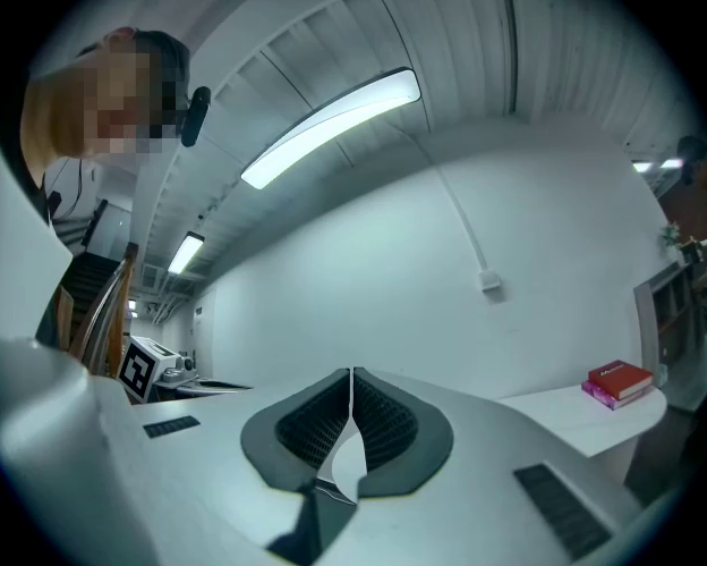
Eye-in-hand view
Taking depth into account, the spot at pixel (x=406, y=189) and the spot at pixel (x=232, y=208) are 67.7 in apart.
In camera coordinates, the spot at pixel (x=496, y=364) has a depth of 24.9 in.
Seen from the camera, of the spot at pixel (x=232, y=208) and the spot at pixel (x=460, y=208) the further one is the spot at pixel (x=232, y=208).
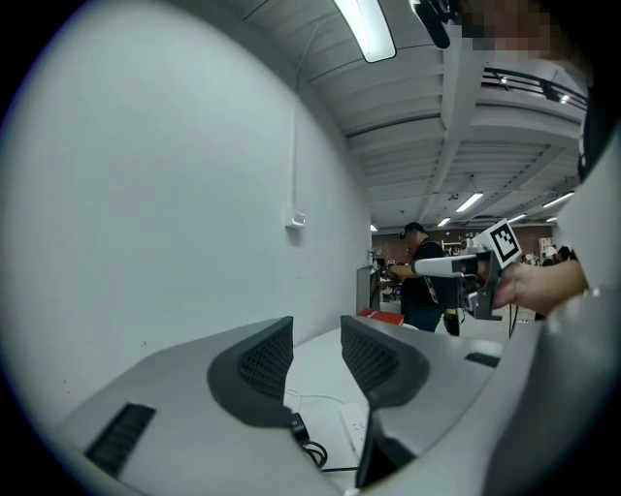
Taking depth into account, the spot at pixel (x=363, y=264) and the spot at pixel (x=381, y=145) are 56.8 in apart.
In camera coordinates, the spot at pixel (x=355, y=241) has a depth of 58.9 in.
Seen from the camera, of the spot at pixel (x=221, y=327) and the spot at pixel (x=381, y=239) the further one is the spot at pixel (x=381, y=239).
